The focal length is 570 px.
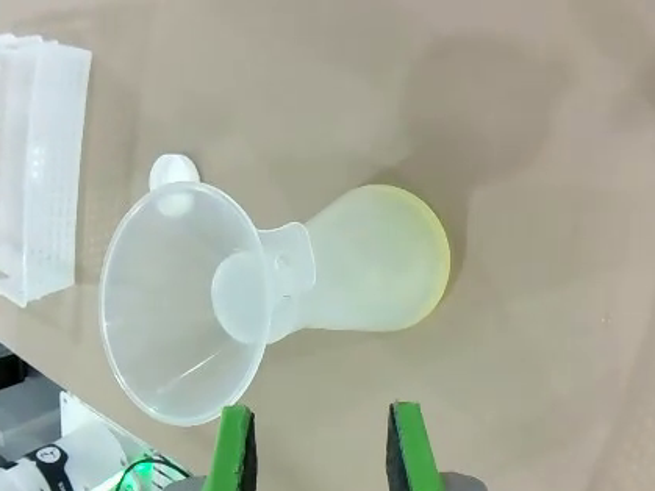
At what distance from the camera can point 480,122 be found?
1.211 feet

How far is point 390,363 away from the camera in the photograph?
42.0 centimetres

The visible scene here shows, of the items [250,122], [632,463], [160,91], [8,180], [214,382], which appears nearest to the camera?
[214,382]

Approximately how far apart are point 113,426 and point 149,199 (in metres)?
0.70

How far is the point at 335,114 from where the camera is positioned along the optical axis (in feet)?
1.39

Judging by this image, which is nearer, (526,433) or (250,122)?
(526,433)

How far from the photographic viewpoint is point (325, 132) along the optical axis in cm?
42.8

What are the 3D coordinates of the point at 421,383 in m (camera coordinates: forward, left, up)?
(0.410, -0.071, -0.102)

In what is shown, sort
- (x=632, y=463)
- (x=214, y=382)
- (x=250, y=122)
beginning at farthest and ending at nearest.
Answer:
(x=250, y=122)
(x=632, y=463)
(x=214, y=382)

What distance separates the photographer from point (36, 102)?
0.51 meters

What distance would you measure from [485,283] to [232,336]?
0.19m

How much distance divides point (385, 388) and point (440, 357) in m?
0.05

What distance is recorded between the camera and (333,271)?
0.29 metres

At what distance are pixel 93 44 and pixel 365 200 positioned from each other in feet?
1.27

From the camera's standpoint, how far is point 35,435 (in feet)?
7.51

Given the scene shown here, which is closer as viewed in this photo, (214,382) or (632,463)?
(214,382)

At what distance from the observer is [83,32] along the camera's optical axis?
1.844 feet

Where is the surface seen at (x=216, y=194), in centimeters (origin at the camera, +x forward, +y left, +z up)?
(21.6, 4.3, 2.0)

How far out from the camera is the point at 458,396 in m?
0.40

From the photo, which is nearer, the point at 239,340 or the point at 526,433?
the point at 239,340

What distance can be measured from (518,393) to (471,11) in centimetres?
26.6

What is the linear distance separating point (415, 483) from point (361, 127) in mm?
329

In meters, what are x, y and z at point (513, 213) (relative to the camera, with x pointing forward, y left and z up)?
(0.365, -0.124, 0.023)
